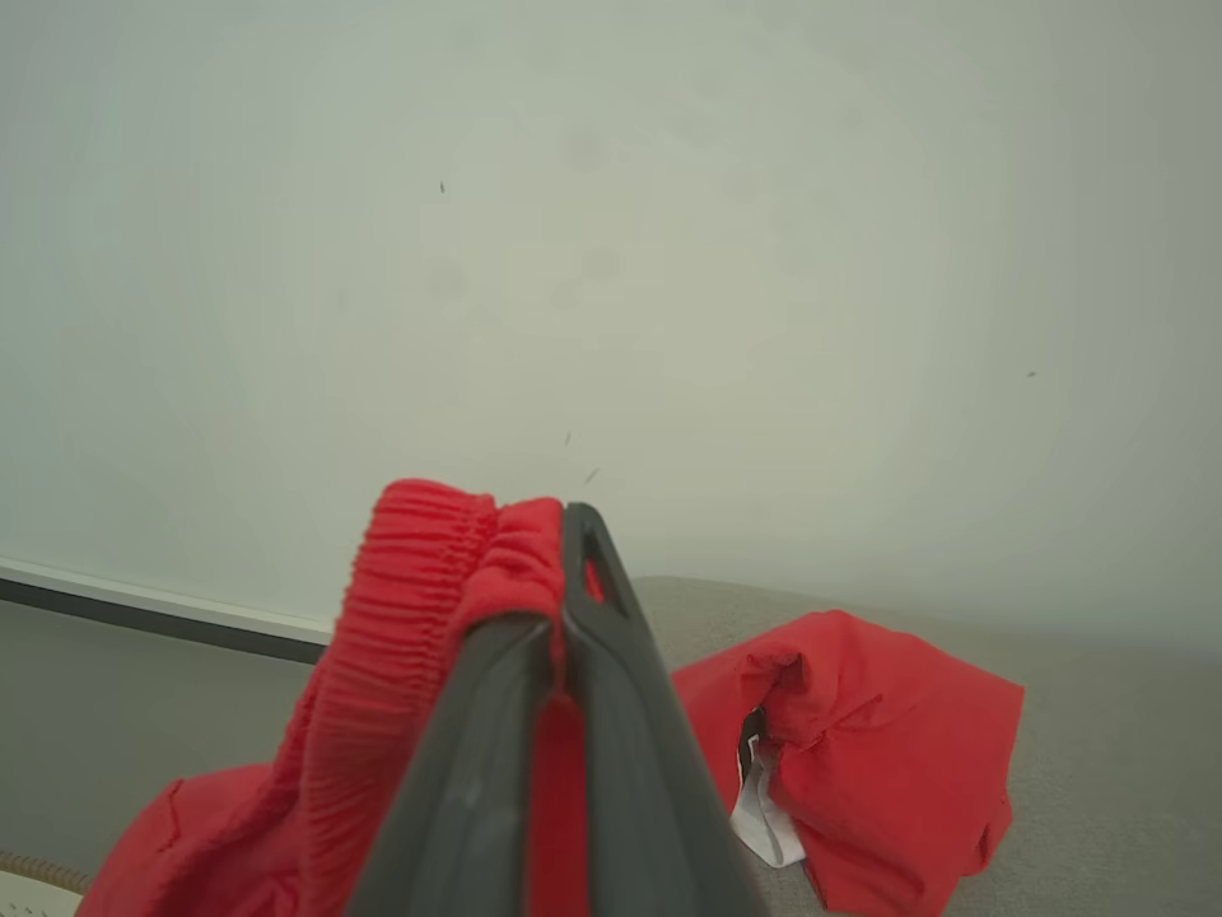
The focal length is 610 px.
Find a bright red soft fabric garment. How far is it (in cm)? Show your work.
Location: (891, 721)
Edges: (799, 838), (896, 634)
Span in the image = sqrt((896 - 799)^2 + (838 - 634)^2) = 226 px
Actual span: about 12.0 cm
Distance = focal length * actual span / span in the image = 610 * 12.0 / 226 = 32.4 cm
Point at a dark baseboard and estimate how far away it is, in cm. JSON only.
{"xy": [93, 609], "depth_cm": 76.5}
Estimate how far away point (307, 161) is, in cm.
51.2
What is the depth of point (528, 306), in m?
0.56
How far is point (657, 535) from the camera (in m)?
0.66
